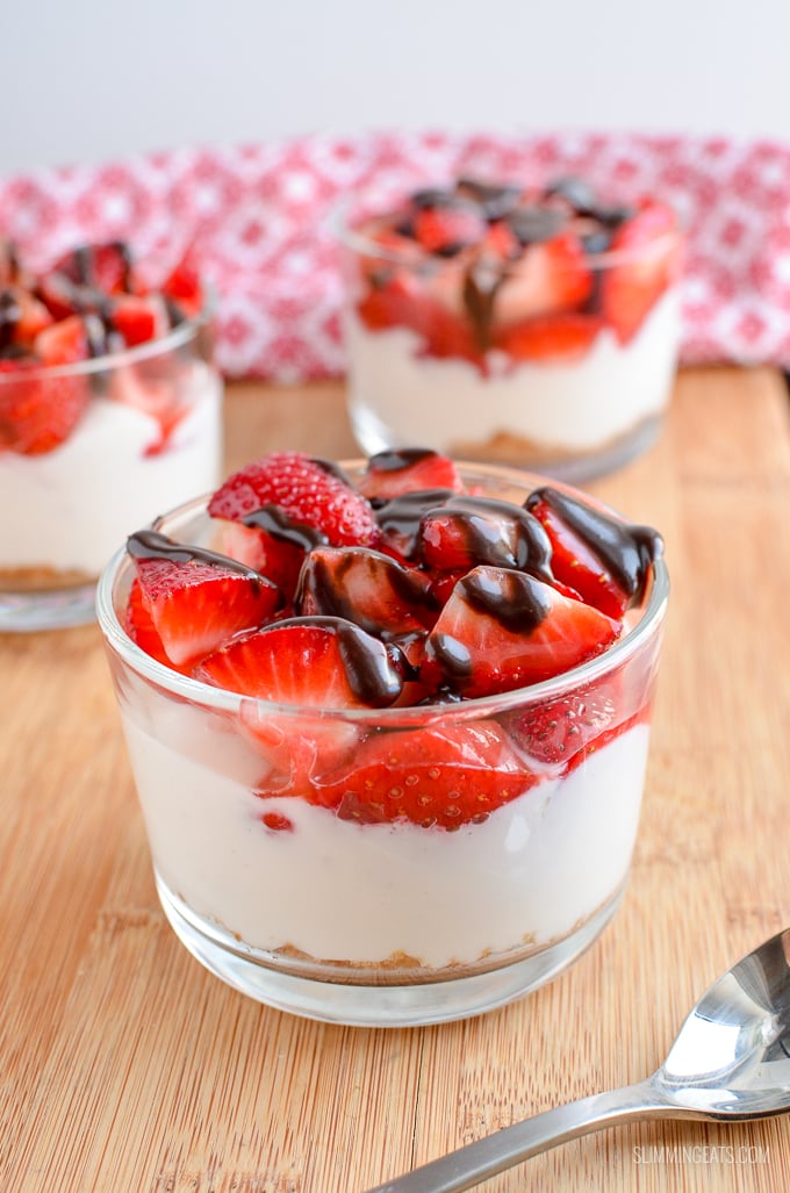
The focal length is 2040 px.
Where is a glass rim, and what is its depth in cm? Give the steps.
Location: (406, 711)
Endpoints: (110, 645), (659, 630)
Apparent span = √((659 - 110)² + (645 - 630)²) = 549 px
True span ≈ 8.8 cm
Depth = focal length × true span / apparent span = 2040 × 8.8 / 549 = 32.7 cm
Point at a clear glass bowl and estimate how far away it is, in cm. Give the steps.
Location: (365, 872)
Endpoints: (145, 814), (632, 834)
Apparent span = √((632 - 145)² + (834 - 814)²) = 487 px
True span ≈ 8.0 cm
Depth = focal length × true span / apparent span = 2040 × 8.0 / 487 = 33.5 cm
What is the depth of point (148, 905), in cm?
39.1
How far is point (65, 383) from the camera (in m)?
0.471
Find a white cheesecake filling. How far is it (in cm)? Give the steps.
Location: (380, 860)
Endpoints: (150, 832), (623, 875)
Apparent span = √((623 - 150)² + (875 - 832)²) = 475 px
True span ≈ 7.8 cm
Depth = focal length × true span / apparent span = 2040 × 7.8 / 475 = 33.5 cm
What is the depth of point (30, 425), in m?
0.472
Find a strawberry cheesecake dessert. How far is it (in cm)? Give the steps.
Location: (389, 725)
Endpoints: (370, 458), (408, 1021)
Apparent span = √((408 - 370)² + (1021 - 458)²) = 564 px
True span ≈ 9.3 cm
Depth = focal length × true span / apparent span = 2040 × 9.3 / 564 = 33.6 cm
